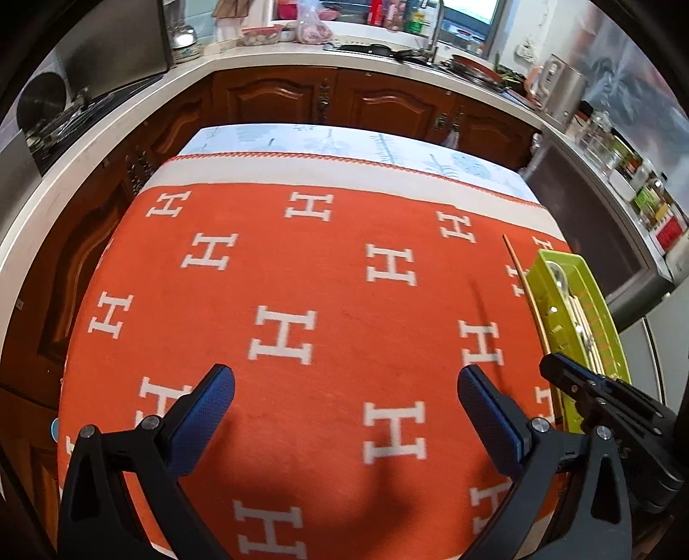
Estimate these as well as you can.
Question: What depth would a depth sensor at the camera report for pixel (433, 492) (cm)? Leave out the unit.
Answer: 14.5

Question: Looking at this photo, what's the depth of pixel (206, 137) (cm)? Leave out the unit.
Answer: 35.2

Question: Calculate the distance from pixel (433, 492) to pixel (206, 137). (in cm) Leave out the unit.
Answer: 54.9

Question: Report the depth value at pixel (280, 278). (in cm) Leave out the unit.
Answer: 22.1

